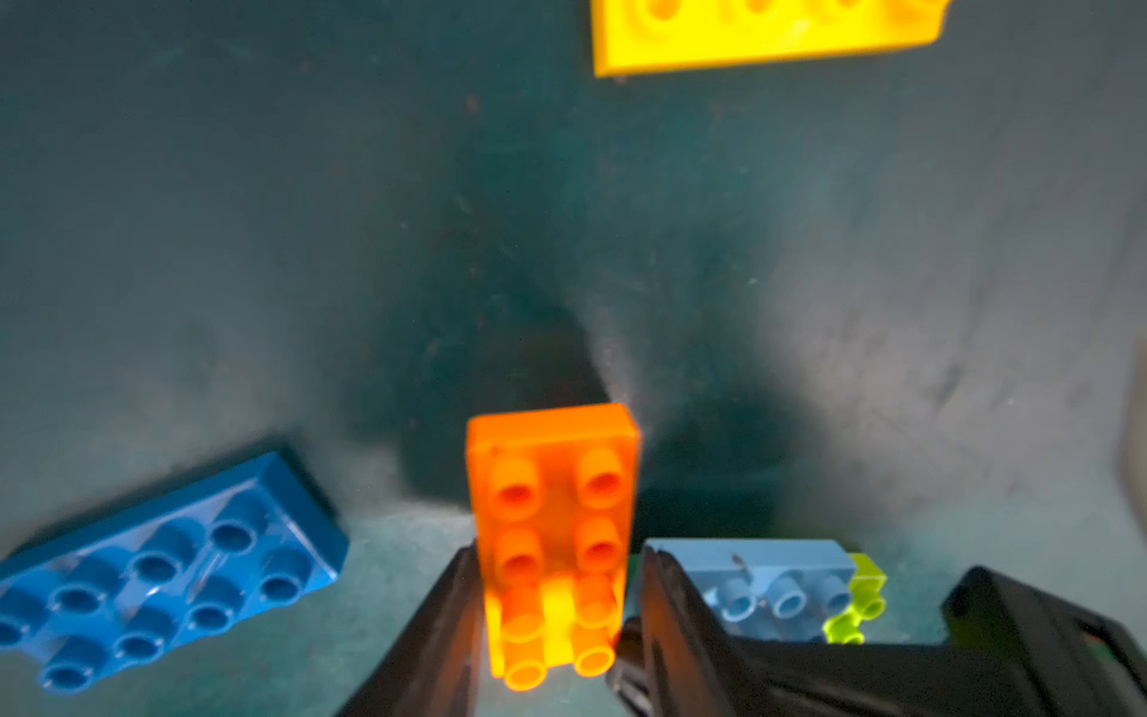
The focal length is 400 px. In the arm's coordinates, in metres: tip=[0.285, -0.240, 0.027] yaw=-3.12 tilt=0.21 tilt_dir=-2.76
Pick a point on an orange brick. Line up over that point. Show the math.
Orange brick: at (551, 464)
Spot straight below the gripper: (570, 578)
Offset right in the image ≈ -0.004 m
Offset up in the image ≈ 0.033 m
Image right, in the arm's axes = (cos(yaw), sin(yaw)) = (cos(-3.12), sin(-3.12)) = (-1.000, -0.022)
Image up, in the arm's axes = (-sin(yaw), cos(yaw)) = (0.022, -1.000)
Move = offset right × image right + offset up × image up = -0.004 × (-1.000, -0.022) + 0.033 × (0.022, -1.000) = (0.005, -0.033) m
Target = tip + move = (0.285, -0.240) + (0.005, -0.033) = (0.290, -0.273) m
Length of the move = √(0.005² + (-0.033)²) = 0.033 m
Lined up already (within 0.02 m)? 0.033 ≥ 0.02, so no
